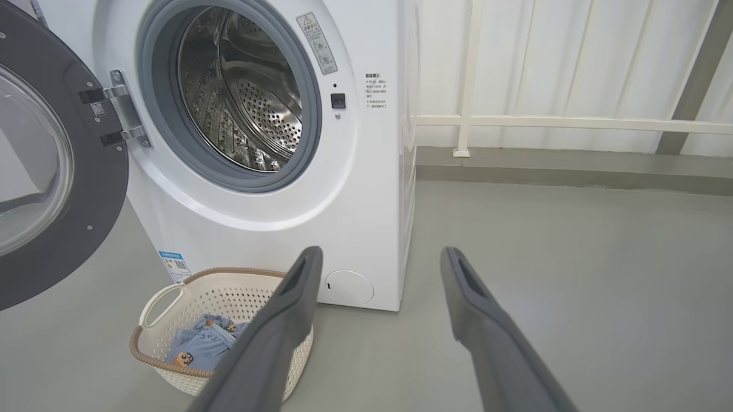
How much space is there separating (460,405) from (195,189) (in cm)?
62.0

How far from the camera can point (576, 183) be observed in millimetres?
1124

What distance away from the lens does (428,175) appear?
1.236m

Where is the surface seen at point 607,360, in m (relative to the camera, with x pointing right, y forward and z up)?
(0.443, 0.528, -0.284)

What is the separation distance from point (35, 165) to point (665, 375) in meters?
1.071

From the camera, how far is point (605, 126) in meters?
1.087

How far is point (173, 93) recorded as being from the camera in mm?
550

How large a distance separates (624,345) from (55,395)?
3.565 ft

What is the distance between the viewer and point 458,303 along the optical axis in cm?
8.2

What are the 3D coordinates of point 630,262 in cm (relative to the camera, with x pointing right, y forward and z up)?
(68.5, 74.7, -14.7)

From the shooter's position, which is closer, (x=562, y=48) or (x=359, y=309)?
(x=359, y=309)

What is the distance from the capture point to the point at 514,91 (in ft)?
3.788

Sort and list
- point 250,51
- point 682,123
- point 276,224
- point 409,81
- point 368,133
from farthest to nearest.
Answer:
point 682,123
point 250,51
point 276,224
point 409,81
point 368,133

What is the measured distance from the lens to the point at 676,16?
92.1cm

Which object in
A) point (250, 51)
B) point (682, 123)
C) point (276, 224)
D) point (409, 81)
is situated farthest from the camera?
point (682, 123)

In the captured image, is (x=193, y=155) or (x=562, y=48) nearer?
(x=193, y=155)

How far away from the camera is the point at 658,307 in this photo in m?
0.617

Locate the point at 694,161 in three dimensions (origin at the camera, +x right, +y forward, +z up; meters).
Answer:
(1.317, 1.122, 0.181)

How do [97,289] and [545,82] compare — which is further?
[545,82]

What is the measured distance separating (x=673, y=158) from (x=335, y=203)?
1.456 metres

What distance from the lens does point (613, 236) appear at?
842 mm

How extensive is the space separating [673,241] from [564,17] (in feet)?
2.645

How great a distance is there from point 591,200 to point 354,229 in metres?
0.959
